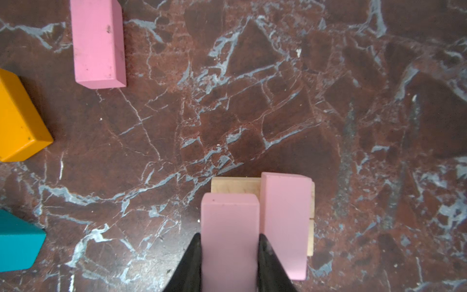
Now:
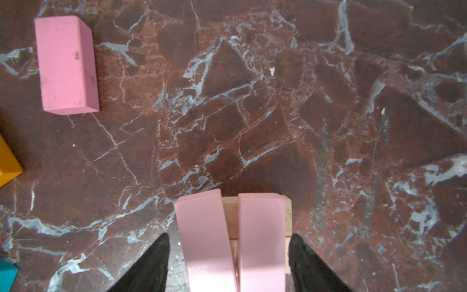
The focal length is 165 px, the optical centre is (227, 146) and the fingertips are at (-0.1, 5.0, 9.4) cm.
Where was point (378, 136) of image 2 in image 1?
[407, 124]
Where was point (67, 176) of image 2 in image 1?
[93, 148]
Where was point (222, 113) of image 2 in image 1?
[246, 93]
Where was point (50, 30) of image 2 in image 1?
[84, 3]
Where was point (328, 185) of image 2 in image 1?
[352, 171]
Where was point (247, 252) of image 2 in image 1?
[271, 230]
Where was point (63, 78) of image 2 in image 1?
[95, 51]
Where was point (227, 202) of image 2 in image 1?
[248, 181]
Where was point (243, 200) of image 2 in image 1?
[268, 176]
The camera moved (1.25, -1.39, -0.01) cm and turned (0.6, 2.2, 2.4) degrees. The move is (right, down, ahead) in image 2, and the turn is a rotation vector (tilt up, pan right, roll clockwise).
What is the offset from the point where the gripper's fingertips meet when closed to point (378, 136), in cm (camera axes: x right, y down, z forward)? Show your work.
Same point in image 1: (407, 124)
Lens distortion: small
Corrected for the turn = (407, 124) rotated by (-0.6, -2.2, -2.4) degrees = (392, 120)
Parallax in y = 120 - 136 = -16 px
Pixels from centre = 120 - 146 = -26 px
Depth = (focal length × move down - pixels from centre × move ahead) / parallax = (165 × (-1.39) - (-26) × (-0.01)) / (-16) = (-229.35 - 0.26) / (-16) = -229.61 / (-16) = 14.4 cm
Right of the camera = (x - centre x) × depth / focal length = (378 - 227) × 14.4 / 165 = 13.2 cm
Down from the camera = (y - centre y) × depth / focal length = (136 - 146) × 14.4 / 165 = -0.9 cm
From the fingertips = (right, down, depth) - fingertips = (13.2, -0.9, 14.4) - (-0.1, 5.0, 9.4) = (13.3, -5.9, 5.0) cm
Between the fingers? no
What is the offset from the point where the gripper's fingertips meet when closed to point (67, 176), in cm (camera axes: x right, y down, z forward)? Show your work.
Same point in image 1: (93, 148)
Lens distortion: small, but non-square pixels can throw off triangulation
Estimated depth ≈ 12.7 cm
Right of the camera ≈ -12.4 cm
Down from the camera ≈ 2.1 cm
From the fingertips = (right, down, depth) - fingertips = (-12.4, 2.1, 12.7) - (-0.1, 5.0, 9.4) = (-12.3, -2.9, 3.3) cm
Between the fingers? no
